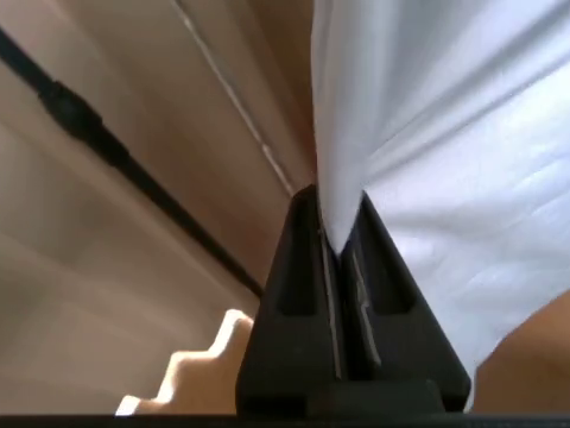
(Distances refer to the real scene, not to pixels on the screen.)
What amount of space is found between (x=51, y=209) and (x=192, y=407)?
27.19 inches

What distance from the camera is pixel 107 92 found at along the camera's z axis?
1.931 feet

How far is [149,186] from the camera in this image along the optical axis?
18.57 inches

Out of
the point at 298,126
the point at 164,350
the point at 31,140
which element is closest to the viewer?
the point at 31,140

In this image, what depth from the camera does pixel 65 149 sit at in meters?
0.62

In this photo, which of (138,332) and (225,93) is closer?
(225,93)

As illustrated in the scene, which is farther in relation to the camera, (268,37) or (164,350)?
(164,350)

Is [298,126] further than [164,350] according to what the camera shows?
No

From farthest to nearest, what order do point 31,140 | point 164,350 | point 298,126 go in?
point 164,350, point 298,126, point 31,140

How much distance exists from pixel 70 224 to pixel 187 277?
296 mm

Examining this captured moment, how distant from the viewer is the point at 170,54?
59.7 centimetres

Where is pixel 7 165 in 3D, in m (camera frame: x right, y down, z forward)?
(-0.411, -0.071, 0.585)

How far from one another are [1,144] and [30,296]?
1.003 ft

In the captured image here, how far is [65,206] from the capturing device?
0.66 metres

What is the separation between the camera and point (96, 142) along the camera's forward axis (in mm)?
403

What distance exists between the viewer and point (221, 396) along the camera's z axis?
1056mm

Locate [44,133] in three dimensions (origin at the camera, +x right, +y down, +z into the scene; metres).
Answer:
(-0.362, -0.121, 0.593)

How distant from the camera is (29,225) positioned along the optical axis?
0.65 meters

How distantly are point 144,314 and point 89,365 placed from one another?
180 mm

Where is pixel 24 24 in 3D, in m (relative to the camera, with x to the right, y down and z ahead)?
(-0.334, -0.244, 0.507)

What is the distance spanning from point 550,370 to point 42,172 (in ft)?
3.52

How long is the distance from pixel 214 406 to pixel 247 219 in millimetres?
542

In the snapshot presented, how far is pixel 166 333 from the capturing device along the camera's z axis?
0.99m
